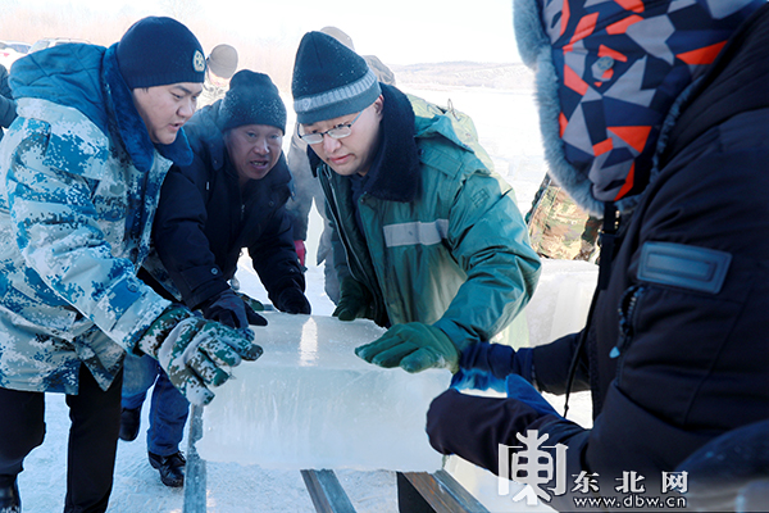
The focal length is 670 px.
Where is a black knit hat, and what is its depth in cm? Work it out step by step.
Location: (330, 80)
Edges: (299, 44), (359, 110)
Size in the image = √((359 - 299)² + (110 - 44)²) = 89 px
Physical size ≈ 19.6 cm
Depth = focal length × physical size / size in the image = 670 × 19.6 / 89 = 147.6 cm
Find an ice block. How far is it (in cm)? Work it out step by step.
Location: (322, 402)
Edges: (214, 399), (427, 407)
Size in the image = √((427 - 214)² + (407 - 399)²) = 213 px
Physical size ≈ 40.8 cm
Depth = focal length × physical size / size in the image = 670 × 40.8 / 213 = 128.3 cm
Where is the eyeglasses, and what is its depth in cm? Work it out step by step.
Location: (330, 132)
Edges: (303, 140), (362, 113)
Size in the image = √((362 - 303)² + (140 - 113)²) = 65 px
Physical size ≈ 14.3 cm
Depth = focal length × physical size / size in the image = 670 × 14.3 / 65 = 147.4 cm
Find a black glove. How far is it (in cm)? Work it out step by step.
Location: (231, 311)
Edges: (204, 303), (265, 322)
Size in the image = √((265 - 204)² + (322 - 303)²) = 64 px
Physical size ≈ 16.1 cm
Depth = focal length × physical size / size in the image = 670 × 16.1 / 64 = 168.5 cm
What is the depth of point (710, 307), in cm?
71.6
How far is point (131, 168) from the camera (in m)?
1.543
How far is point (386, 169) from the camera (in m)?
1.458
